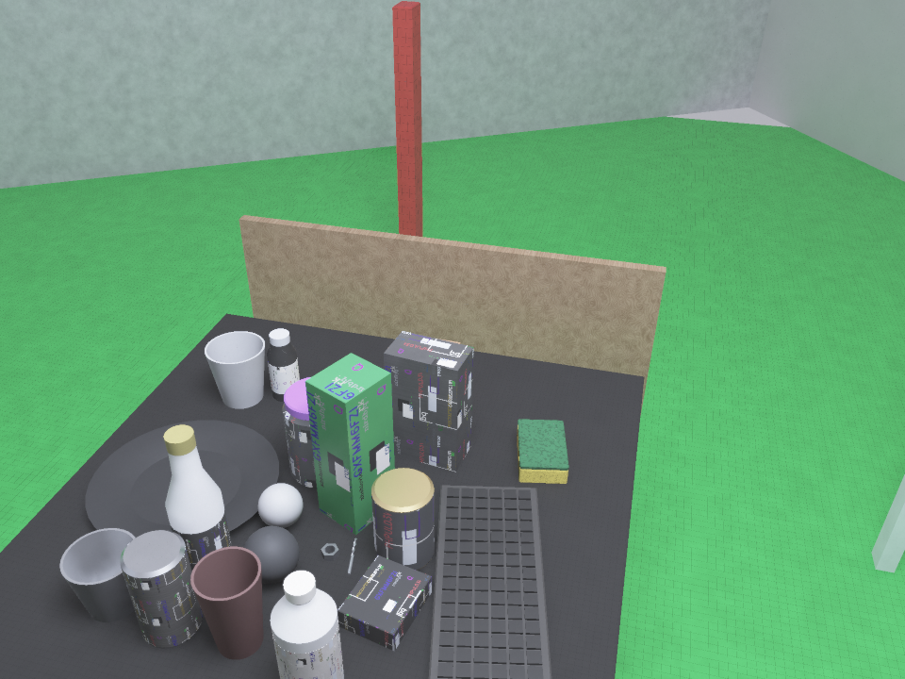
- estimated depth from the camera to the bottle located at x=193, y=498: 86.1 centimetres
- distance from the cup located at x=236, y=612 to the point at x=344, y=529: 23.1 centimetres
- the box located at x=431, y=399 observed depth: 107.7 centimetres
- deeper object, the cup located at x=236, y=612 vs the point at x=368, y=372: the point at x=368, y=372
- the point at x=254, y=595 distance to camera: 83.4 centimetres
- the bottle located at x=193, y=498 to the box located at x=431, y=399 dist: 34.1 centimetres
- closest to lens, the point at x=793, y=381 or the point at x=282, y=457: the point at x=282, y=457
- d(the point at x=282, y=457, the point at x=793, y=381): 211.1 centimetres
